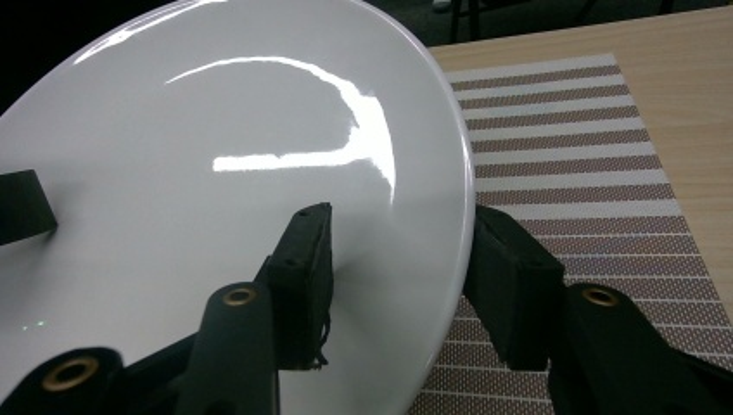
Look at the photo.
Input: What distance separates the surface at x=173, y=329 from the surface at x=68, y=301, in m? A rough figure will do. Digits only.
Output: 0.04
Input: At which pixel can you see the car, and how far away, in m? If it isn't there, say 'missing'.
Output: missing
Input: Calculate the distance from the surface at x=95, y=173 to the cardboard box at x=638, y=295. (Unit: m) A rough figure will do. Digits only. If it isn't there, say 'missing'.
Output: missing
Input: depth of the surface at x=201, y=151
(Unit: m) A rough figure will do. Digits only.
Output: 0.16
